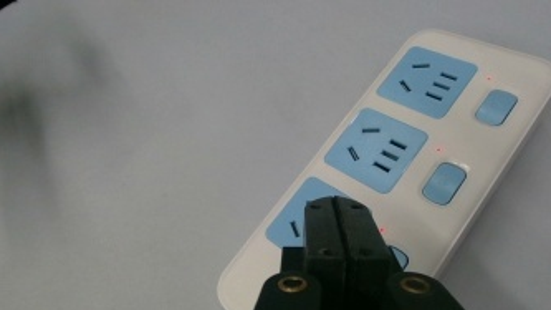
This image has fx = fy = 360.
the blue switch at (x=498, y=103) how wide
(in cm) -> Maybe 1.1 cm.
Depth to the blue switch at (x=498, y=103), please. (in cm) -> Maybe 15.0 cm.
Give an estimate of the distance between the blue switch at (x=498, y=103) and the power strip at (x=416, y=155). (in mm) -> They're about 41 mm apart.
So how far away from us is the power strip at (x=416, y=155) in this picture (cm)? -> Roughly 15.0 cm.
